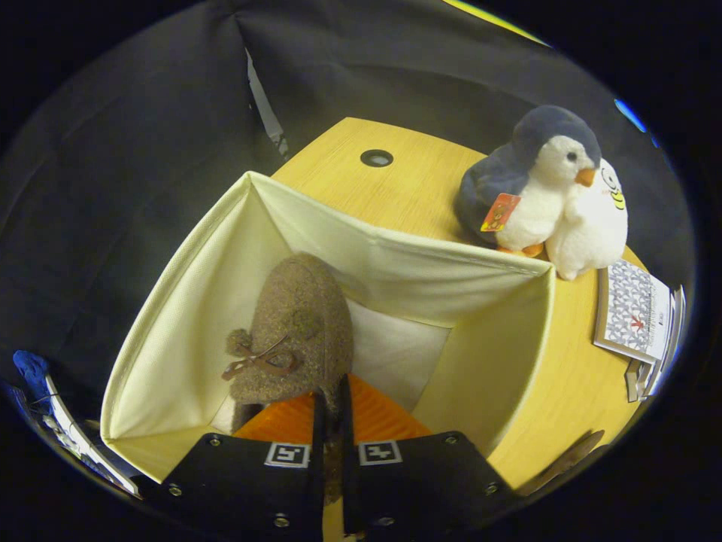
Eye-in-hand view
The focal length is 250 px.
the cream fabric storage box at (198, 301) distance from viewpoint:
13.3 centimeters.
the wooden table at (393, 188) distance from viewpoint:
38.2 centimeters.
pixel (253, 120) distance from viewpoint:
56.6 centimeters.
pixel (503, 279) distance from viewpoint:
13.4 centimeters.
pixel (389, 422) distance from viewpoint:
8.6 centimeters.
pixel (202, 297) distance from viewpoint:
13.5 centimeters.
